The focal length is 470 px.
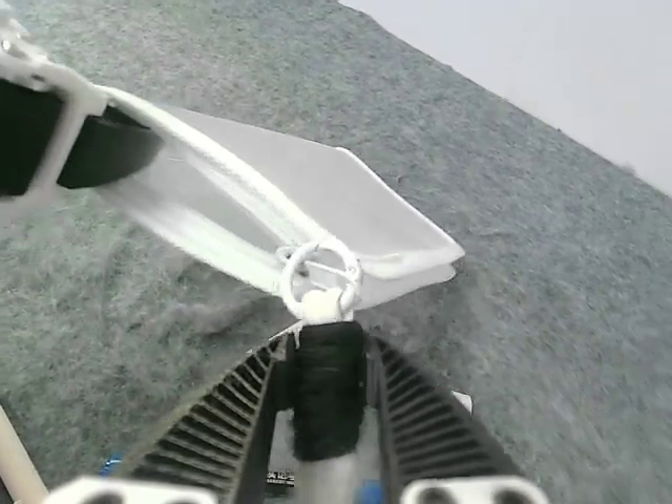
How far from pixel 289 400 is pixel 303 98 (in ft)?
1.14

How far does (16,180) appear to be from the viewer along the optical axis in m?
0.13

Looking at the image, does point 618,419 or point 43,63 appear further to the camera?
point 618,419

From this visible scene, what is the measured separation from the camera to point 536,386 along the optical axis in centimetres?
30.3

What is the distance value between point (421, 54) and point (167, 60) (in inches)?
10.30

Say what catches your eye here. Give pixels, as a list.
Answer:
- white ring [319,274]

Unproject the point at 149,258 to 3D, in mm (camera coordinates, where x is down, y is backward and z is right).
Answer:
(4, -285, -118)

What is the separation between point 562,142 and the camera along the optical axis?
1.554ft

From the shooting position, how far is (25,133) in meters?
0.12

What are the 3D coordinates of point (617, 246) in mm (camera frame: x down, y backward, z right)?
(-5, -403, 231)

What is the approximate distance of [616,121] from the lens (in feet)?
1.48

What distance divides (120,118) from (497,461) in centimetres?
14.1

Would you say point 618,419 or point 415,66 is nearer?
point 618,419

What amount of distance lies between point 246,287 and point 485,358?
15.8 cm

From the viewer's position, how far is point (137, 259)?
0.28m

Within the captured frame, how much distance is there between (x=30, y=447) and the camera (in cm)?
22.2

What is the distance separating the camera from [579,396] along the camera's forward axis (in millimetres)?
307

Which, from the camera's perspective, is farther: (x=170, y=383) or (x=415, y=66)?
(x=415, y=66)
